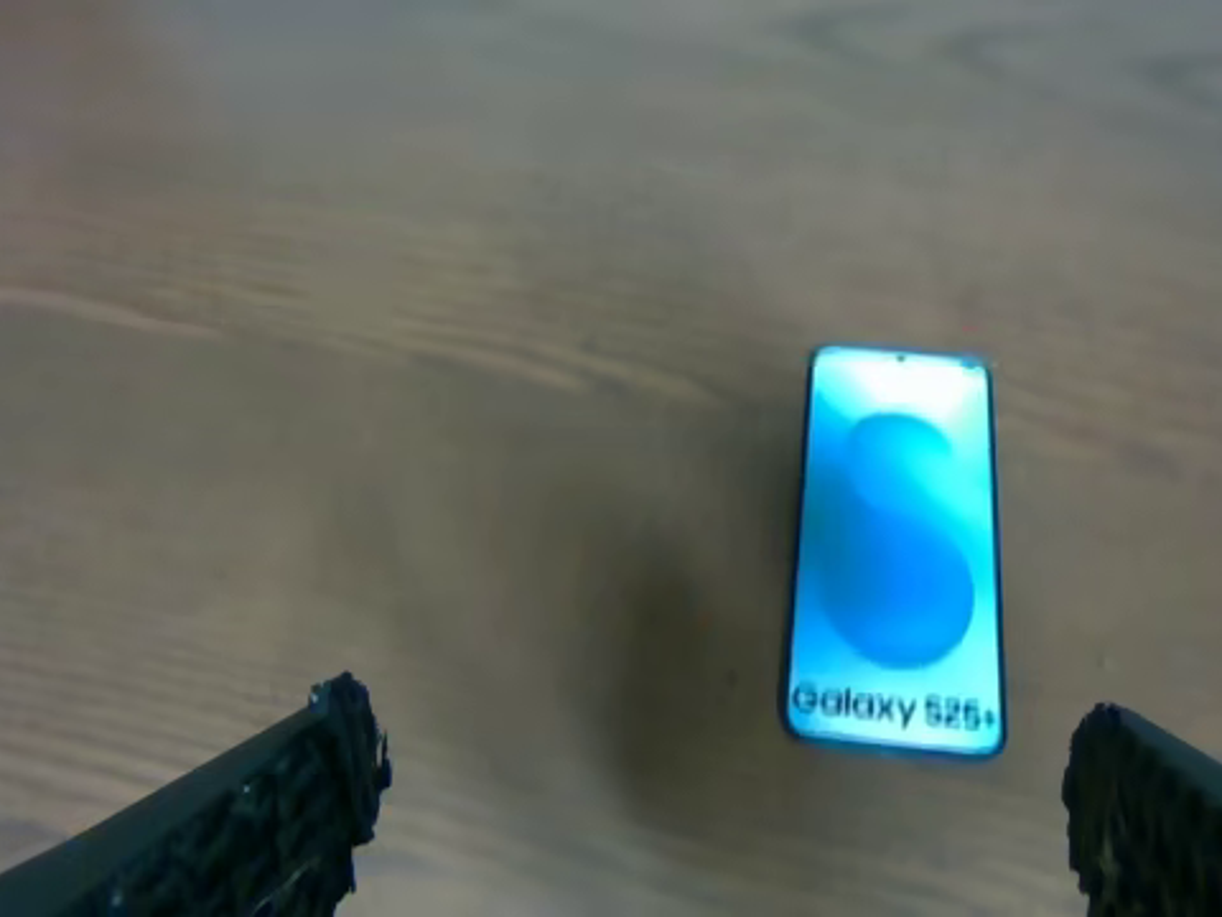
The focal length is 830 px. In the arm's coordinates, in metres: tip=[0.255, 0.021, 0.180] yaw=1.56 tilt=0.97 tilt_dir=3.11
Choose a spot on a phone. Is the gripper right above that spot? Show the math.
Phone: at (897, 673)
Going straight down, the gripper lands at: (702, 860)
Error right in the picture ~ 0.065 m
Error up in the picture ~ 0.057 m
Picture right, in the arm's axes = (cos(yaw), sin(yaw)) = (cos(1.56), sin(1.56)) = (0.011, 1.000)
Picture up, in the arm's axes = (-sin(yaw), cos(yaw)) = (-1.000, 0.011)
Move = error right * picture right + error up * picture up = 0.065 * (0.011, 1.000) + 0.057 * (-1.000, 0.011) = (-0.056, 0.066) m
Target = tip + move = (0.255, 0.021) + (-0.056, 0.066) = (0.199, 0.087) m
Distance to move = sqrt((-0.056)**2 + 0.066**2) = 0.087 m
Lined up (within 0.02 m)? 0.087 >= 0.02, so no
